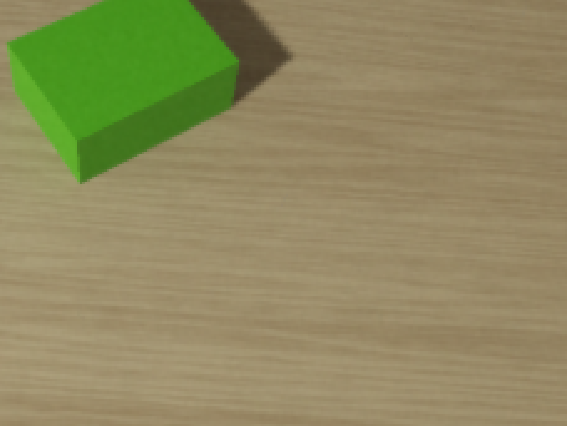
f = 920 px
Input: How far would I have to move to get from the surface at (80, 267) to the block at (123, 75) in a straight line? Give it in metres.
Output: About 0.070 m
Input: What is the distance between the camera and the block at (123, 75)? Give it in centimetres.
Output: About 32.4 cm
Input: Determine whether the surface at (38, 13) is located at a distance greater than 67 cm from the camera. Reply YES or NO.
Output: NO
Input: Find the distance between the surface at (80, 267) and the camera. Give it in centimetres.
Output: About 31.6 cm
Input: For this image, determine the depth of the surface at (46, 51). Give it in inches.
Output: About 12.8 in
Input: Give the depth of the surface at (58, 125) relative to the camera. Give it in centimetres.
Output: About 31.8 cm
